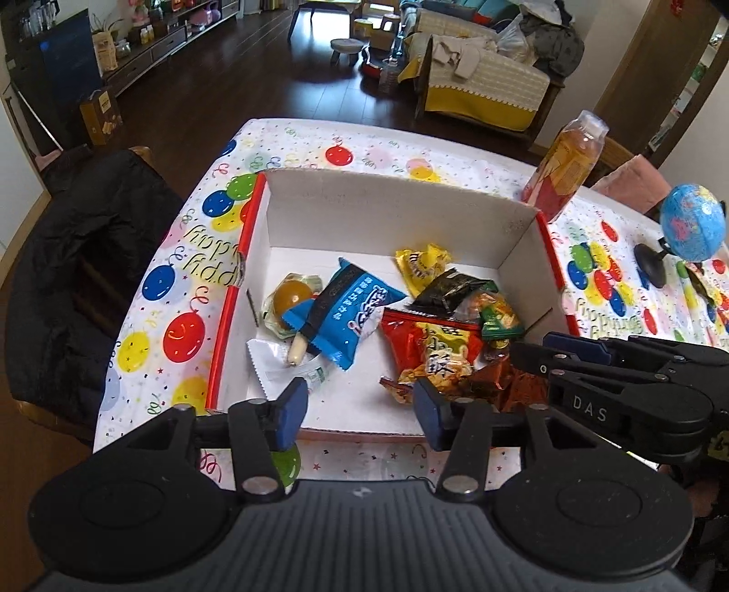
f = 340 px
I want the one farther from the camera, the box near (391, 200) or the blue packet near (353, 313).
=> The box is further away.
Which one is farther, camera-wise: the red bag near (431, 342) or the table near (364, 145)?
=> I think the table.
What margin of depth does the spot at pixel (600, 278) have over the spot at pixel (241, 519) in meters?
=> Estimated 0.378 m.
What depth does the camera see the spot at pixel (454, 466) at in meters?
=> The camera is 0.067 m from the spot at pixel (454, 466).
